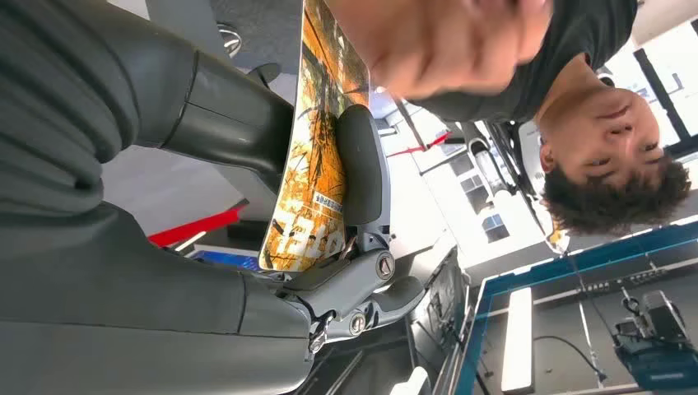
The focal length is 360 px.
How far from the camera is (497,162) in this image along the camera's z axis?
179.1 centimetres

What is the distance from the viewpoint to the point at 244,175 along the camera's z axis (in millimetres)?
1135

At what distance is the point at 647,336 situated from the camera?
5.152ft

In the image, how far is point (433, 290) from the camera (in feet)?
8.866

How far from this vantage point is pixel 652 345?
1.548 metres

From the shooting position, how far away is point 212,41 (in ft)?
4.012
